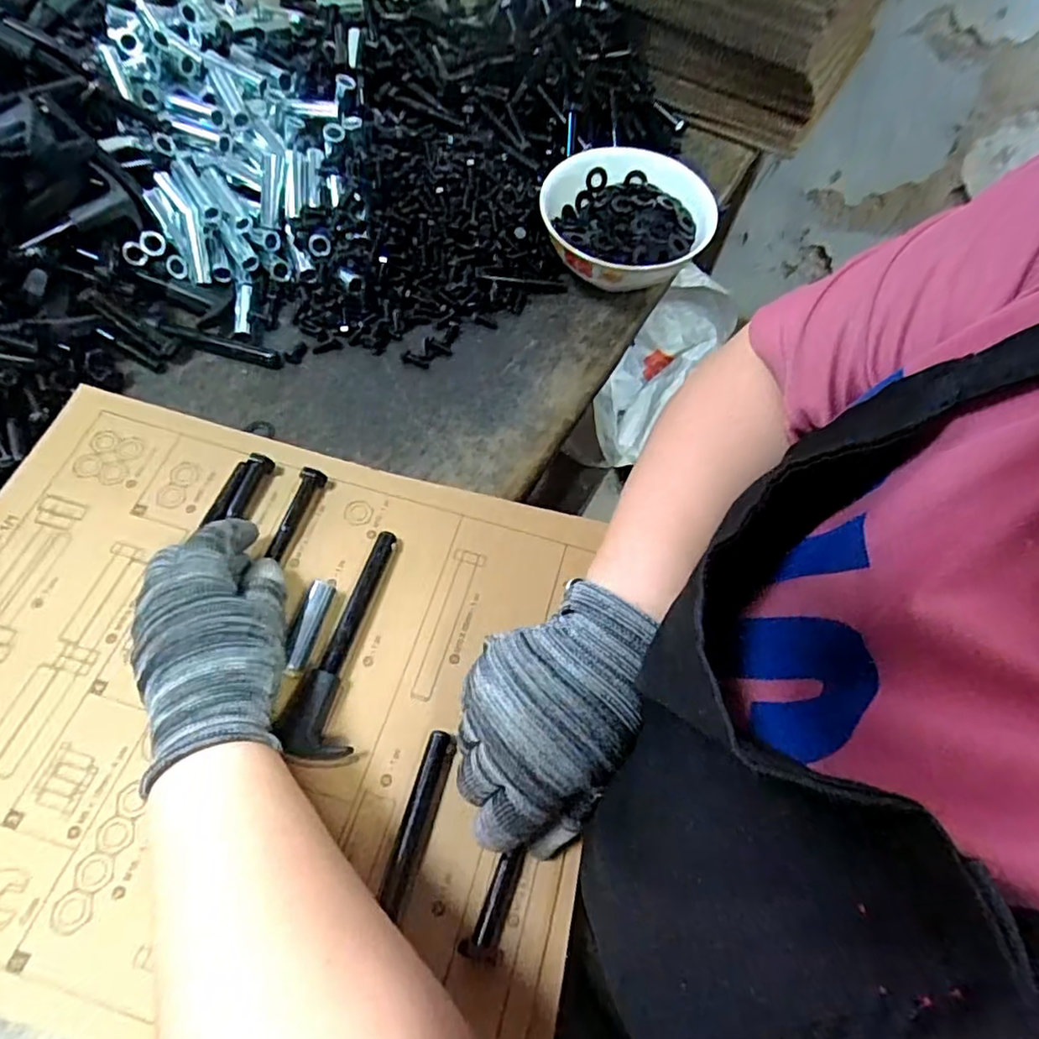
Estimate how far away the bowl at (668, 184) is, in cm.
49.4
